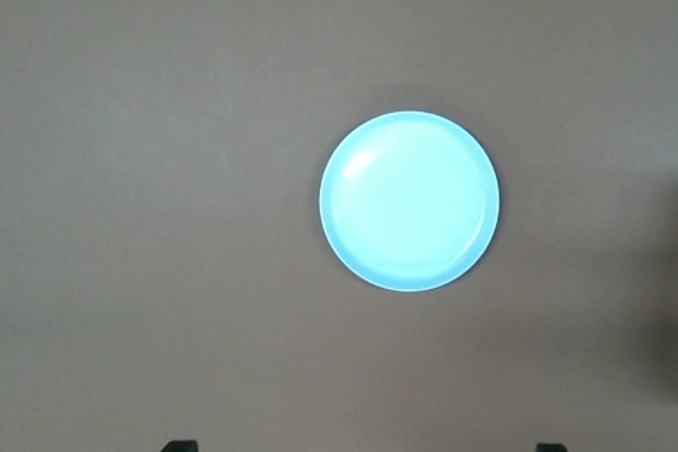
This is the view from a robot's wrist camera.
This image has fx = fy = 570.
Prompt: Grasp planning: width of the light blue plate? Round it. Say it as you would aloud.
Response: Eighteen centimetres

